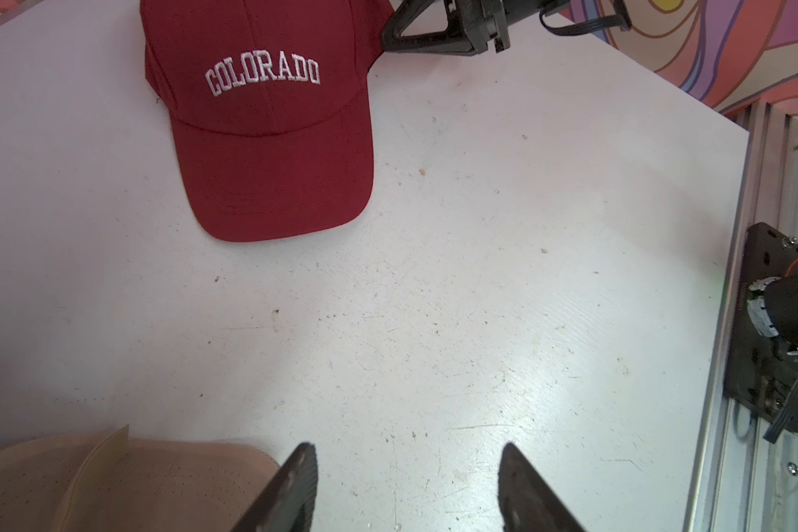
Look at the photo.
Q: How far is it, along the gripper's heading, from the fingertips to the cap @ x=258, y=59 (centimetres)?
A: 21
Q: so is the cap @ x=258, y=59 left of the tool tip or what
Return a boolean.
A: True
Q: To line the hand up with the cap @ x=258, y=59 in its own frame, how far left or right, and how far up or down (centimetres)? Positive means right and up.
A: [-10, 11]
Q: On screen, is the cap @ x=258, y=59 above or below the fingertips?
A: Above
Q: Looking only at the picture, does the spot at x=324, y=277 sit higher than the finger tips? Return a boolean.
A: True
